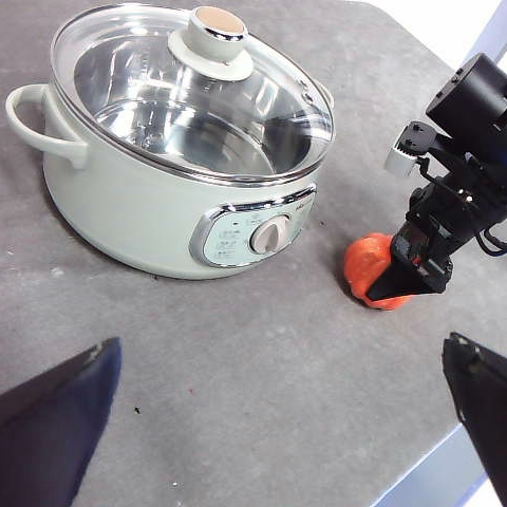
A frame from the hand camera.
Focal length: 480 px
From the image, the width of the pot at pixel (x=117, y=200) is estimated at 24.4 cm.
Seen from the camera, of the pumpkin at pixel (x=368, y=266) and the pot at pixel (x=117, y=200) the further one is the pumpkin.
